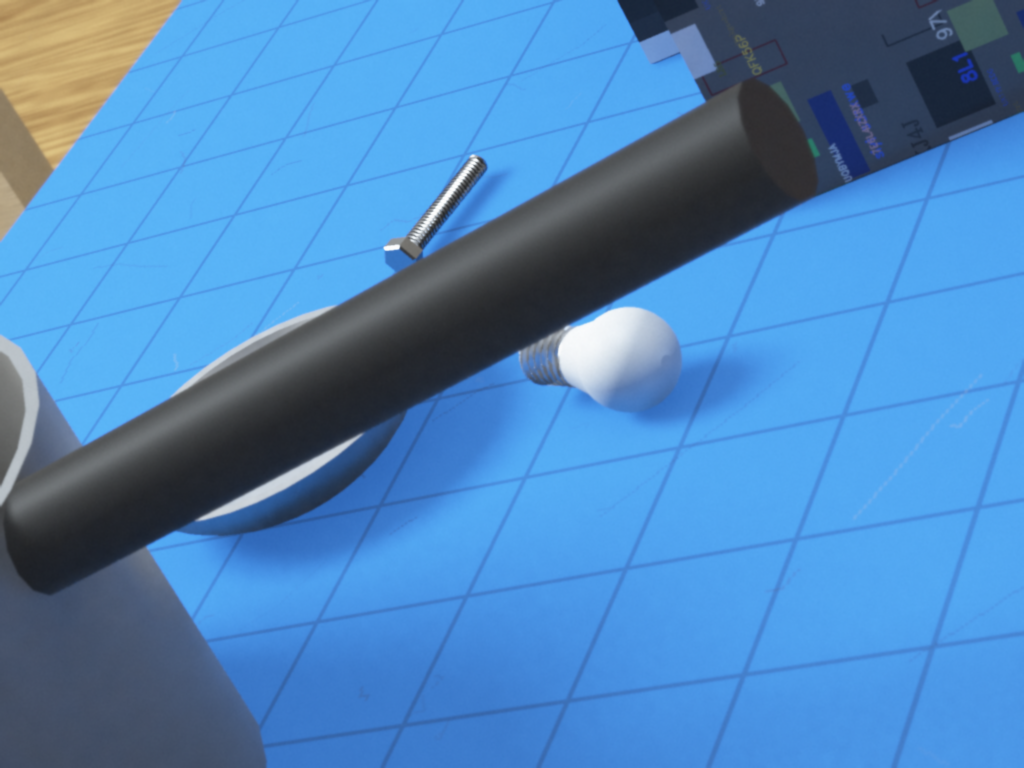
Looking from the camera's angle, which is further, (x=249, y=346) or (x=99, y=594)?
(x=249, y=346)

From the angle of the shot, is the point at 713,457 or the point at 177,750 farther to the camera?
the point at 713,457

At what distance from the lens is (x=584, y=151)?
0.802 meters

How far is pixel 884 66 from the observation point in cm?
70.3

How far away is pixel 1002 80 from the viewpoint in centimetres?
70.4

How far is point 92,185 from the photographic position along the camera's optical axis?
0.948 metres

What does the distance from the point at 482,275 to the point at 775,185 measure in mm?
54

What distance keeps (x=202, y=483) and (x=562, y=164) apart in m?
0.277

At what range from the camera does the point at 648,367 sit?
2.186ft

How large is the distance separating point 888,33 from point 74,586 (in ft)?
0.777

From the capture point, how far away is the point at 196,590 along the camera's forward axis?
71.0 cm

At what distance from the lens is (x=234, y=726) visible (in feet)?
2.057

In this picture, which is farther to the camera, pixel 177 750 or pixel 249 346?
pixel 249 346

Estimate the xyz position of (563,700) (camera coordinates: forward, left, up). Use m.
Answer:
(0.605, -0.010, -0.062)

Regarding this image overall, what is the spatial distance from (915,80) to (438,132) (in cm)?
18.9

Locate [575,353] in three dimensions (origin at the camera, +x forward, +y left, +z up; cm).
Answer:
(67.7, -1.4, 0.7)

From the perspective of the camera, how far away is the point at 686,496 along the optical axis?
64.4cm

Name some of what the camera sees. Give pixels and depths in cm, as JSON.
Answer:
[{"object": "bolt", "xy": [434, 216], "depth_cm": 79.8}]
